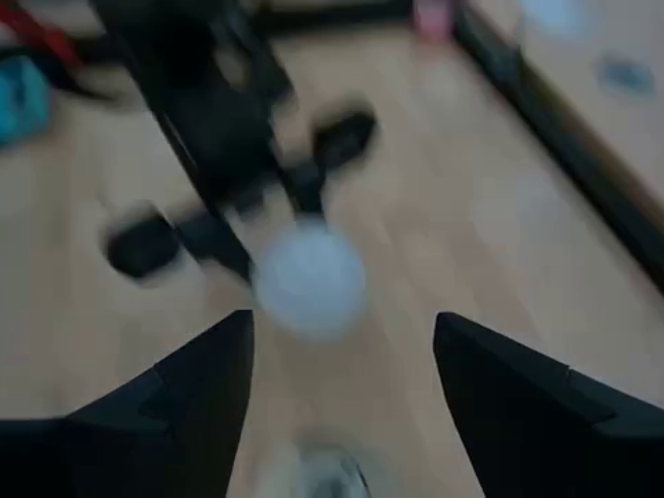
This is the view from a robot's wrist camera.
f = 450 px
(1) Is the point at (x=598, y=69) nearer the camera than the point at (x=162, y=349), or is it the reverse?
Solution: the point at (x=162, y=349)
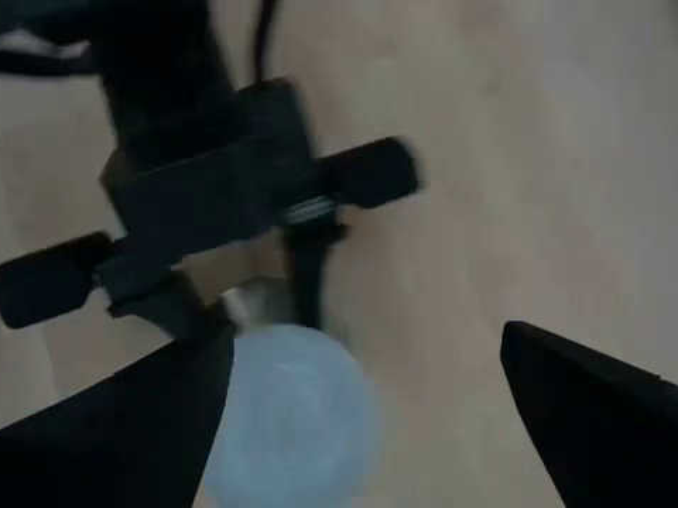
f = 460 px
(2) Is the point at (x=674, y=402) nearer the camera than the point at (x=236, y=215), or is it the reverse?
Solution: the point at (x=674, y=402)
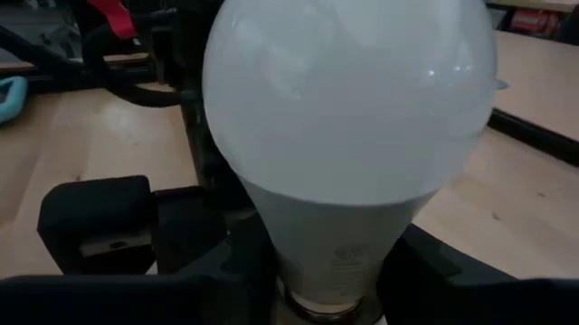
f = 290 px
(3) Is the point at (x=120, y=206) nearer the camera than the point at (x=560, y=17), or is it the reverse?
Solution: the point at (x=120, y=206)
